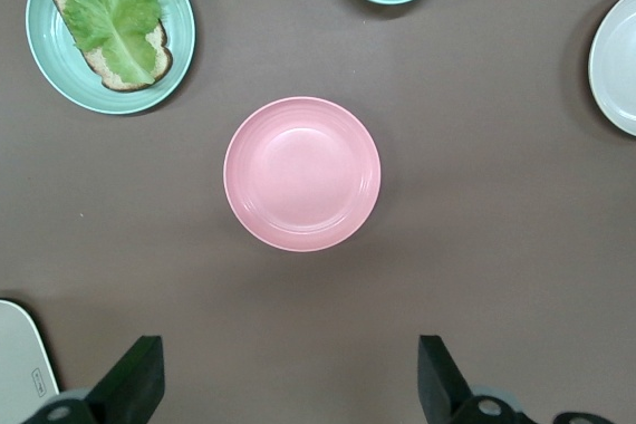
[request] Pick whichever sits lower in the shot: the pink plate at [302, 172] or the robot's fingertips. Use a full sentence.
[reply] The robot's fingertips are lower in the shot.
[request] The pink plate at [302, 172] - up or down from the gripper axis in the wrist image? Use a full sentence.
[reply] Judging by the wrist camera, the tool tip reaches alignment with the pink plate by moving up.
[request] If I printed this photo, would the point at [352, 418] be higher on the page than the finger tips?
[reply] No.
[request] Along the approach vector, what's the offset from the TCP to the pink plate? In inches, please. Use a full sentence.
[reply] For the fingertips to be even with the pink plate, the arm must advance 16.0 inches.
